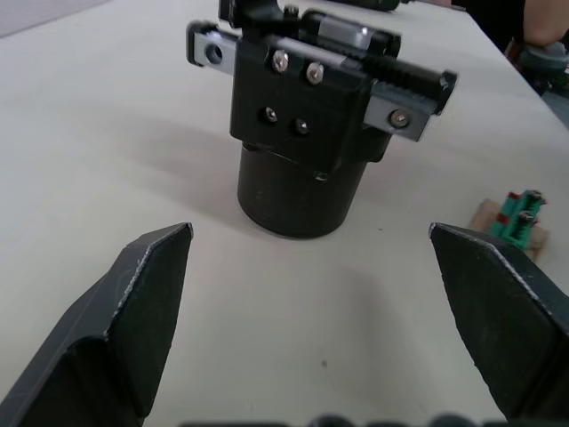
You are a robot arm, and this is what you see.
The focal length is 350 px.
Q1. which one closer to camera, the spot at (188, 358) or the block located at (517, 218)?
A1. spot at (188, 358)

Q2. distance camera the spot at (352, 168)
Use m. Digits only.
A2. 0.117

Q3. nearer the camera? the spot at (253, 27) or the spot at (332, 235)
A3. spot at (253, 27)

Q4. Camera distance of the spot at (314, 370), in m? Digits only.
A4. 0.096

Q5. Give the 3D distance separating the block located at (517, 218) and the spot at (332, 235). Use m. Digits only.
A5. 0.075

